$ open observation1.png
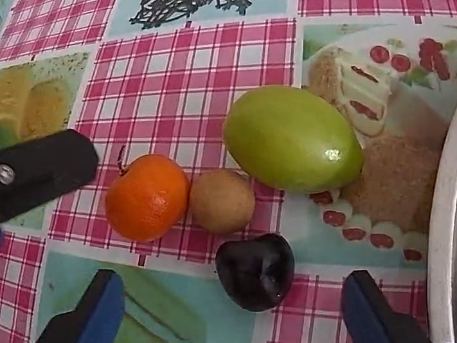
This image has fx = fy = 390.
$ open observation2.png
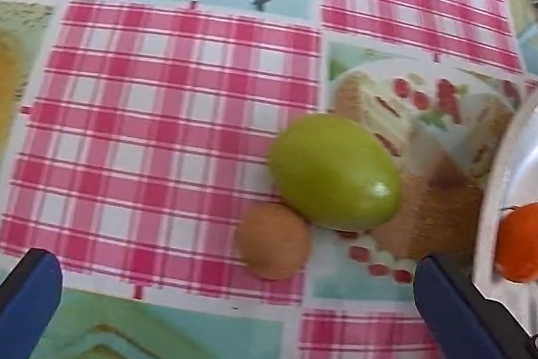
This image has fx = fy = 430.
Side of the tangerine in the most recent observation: right.
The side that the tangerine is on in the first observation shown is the left.
